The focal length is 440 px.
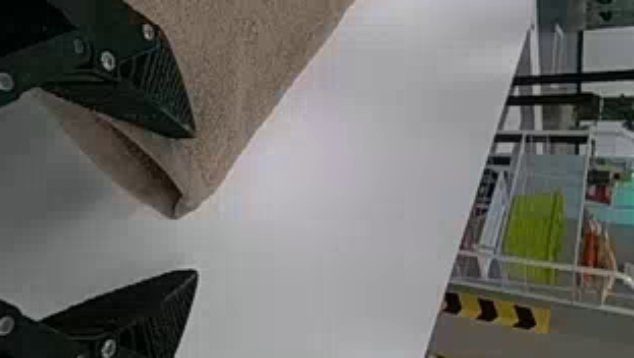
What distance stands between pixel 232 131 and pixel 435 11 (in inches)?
14.48

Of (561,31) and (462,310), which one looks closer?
(462,310)

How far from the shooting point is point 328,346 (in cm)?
36.1

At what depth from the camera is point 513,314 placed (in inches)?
84.98

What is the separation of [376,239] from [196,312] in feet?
0.717

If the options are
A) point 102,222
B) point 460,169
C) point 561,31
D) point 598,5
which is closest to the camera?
point 102,222

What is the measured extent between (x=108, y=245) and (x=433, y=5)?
444 mm

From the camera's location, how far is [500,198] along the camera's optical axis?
7.765 ft

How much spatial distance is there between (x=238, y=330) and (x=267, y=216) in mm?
73

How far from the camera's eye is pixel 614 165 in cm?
178.8

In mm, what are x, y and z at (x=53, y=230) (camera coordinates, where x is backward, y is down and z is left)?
(-187, 21, 107)

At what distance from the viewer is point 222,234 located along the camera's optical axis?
0.260 m

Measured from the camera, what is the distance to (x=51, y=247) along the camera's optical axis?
7.35 inches

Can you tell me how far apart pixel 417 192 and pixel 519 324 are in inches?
79.68

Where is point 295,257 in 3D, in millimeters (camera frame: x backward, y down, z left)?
(-318, 57, 15)

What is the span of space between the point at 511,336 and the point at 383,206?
227.7cm

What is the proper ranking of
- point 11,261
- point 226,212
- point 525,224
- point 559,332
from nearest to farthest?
1. point 11,261
2. point 226,212
3. point 525,224
4. point 559,332

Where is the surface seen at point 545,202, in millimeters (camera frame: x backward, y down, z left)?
(-1729, 95, -937)

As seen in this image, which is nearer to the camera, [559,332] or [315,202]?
[315,202]

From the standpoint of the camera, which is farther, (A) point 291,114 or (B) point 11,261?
(A) point 291,114

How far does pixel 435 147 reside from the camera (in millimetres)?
543

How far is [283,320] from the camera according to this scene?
310 millimetres

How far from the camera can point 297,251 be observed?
0.321 m
